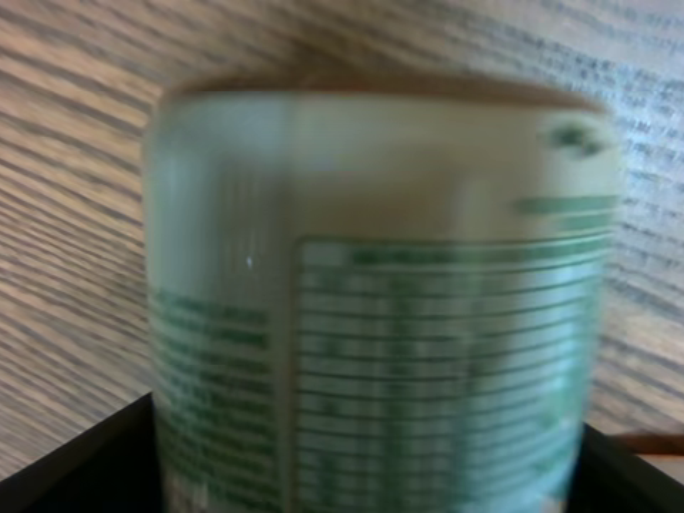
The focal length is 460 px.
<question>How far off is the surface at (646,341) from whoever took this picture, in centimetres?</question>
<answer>10 centimetres</answer>
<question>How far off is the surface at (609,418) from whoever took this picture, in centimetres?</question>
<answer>11 centimetres</answer>
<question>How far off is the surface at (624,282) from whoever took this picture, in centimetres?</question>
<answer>10 centimetres</answer>
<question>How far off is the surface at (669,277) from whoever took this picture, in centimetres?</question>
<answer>10 centimetres</answer>
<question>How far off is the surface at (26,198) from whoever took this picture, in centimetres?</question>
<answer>12 centimetres</answer>
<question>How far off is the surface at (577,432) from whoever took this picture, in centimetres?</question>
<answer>8 centimetres</answer>
